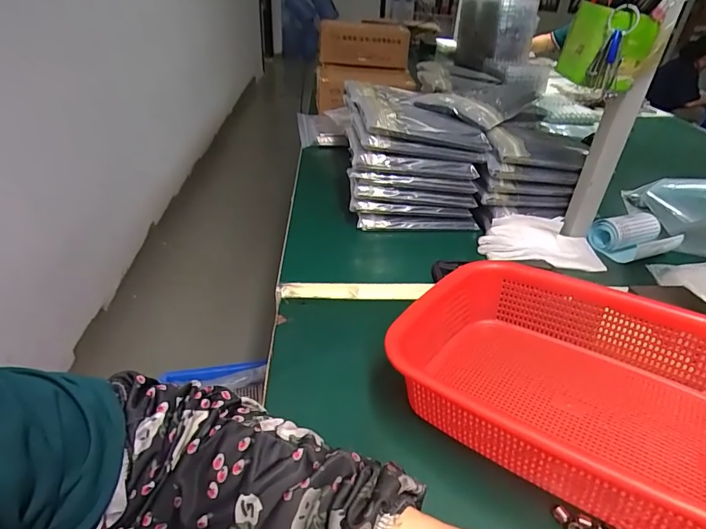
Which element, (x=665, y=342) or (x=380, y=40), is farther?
(x=380, y=40)

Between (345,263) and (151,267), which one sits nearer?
(345,263)

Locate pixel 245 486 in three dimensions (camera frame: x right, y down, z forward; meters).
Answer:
(-0.064, 0.134, 0.263)

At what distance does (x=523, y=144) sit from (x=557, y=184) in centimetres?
8.7

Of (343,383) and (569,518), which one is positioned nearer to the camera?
(569,518)

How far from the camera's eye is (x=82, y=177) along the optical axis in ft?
4.65

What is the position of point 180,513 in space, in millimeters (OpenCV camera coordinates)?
(-103, 150, 267)

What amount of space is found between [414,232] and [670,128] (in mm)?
1379

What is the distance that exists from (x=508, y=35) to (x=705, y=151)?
941 mm

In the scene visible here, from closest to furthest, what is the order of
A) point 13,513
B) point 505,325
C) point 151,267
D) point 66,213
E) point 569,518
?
point 13,513
point 569,518
point 505,325
point 66,213
point 151,267

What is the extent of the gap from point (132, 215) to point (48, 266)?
375 millimetres

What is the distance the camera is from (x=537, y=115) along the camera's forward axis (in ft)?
2.42

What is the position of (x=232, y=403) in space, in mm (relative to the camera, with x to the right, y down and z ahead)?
(-83, 97, 307)

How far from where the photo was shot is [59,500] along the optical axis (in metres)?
0.23

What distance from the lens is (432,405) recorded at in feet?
1.13

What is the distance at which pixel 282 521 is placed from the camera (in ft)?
0.81

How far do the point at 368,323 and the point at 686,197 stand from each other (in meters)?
0.61

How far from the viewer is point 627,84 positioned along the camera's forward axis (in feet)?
1.66

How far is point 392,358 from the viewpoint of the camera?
0.34 meters

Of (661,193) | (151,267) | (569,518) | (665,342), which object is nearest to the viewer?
(569,518)

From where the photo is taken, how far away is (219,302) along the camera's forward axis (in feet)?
6.67

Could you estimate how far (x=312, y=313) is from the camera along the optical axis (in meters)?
0.50

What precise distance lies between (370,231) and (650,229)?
0.43m
